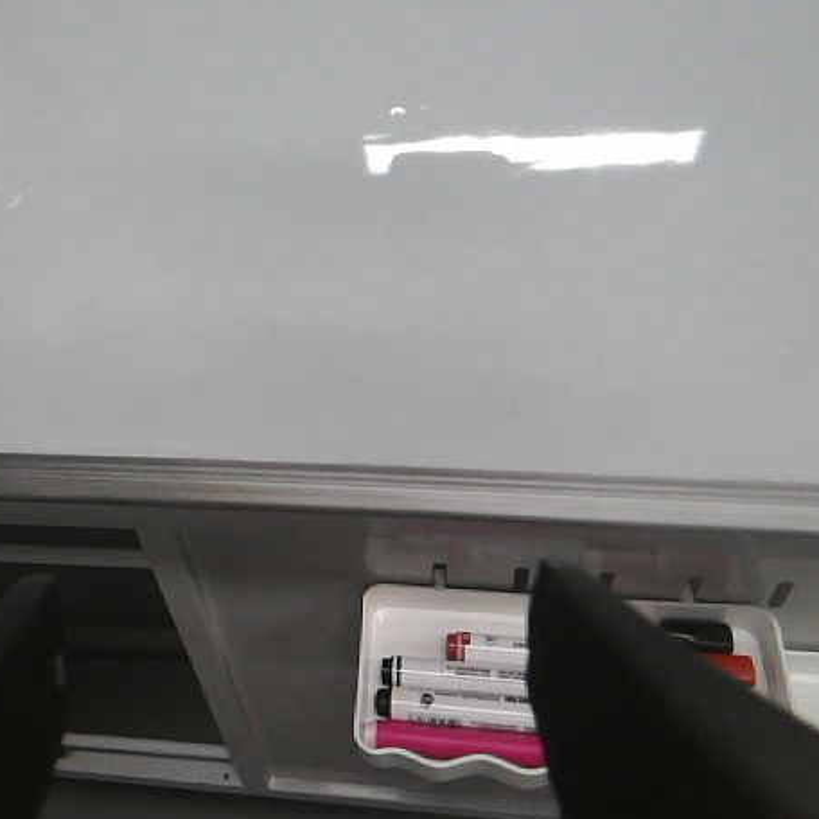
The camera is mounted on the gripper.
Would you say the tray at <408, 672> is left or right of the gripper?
Right.
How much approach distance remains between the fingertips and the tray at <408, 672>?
260 millimeters.
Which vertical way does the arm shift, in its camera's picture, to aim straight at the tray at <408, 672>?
Down.
